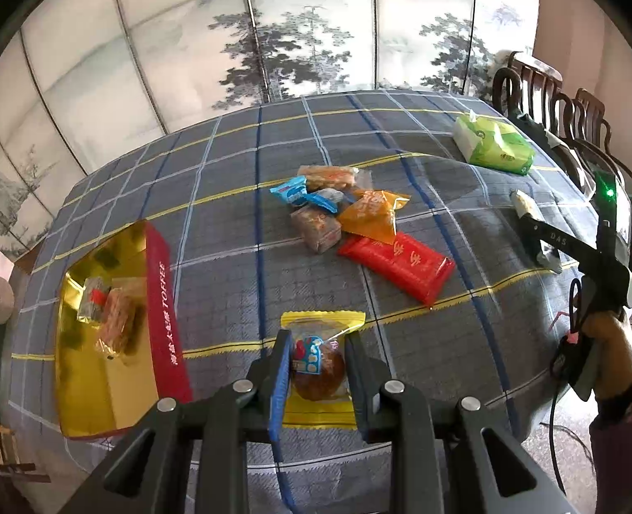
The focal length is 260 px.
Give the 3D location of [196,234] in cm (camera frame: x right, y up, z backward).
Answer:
(-15.2, 2.9, -29.8)

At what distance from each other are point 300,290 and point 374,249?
8.3cm

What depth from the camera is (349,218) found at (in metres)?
0.263

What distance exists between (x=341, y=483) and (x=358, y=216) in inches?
9.78

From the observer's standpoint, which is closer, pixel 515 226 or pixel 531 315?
pixel 531 315

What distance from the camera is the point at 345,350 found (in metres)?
0.102

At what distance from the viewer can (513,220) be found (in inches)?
10.54

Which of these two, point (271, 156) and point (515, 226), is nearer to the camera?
point (515, 226)

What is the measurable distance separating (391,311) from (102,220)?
0.511 meters

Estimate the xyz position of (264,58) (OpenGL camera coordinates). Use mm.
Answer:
(-198, 764, -744)

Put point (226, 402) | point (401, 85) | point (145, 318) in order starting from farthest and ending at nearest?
1. point (401, 85)
2. point (145, 318)
3. point (226, 402)

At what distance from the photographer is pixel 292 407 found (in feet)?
0.319

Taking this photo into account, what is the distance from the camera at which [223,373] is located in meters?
0.198

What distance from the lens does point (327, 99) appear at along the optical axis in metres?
0.514

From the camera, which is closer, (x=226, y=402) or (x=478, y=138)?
(x=226, y=402)

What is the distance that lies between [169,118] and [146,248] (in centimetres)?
98.3

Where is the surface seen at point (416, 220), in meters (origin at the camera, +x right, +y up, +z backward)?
(0.116, 0.044, -0.278)

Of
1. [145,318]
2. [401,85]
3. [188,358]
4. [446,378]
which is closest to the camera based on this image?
[446,378]

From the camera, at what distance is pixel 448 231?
26.5 cm

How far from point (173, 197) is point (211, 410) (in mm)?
378

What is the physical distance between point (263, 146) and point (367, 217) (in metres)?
0.252

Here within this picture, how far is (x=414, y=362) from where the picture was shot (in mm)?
190

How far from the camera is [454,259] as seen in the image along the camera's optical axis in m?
0.244
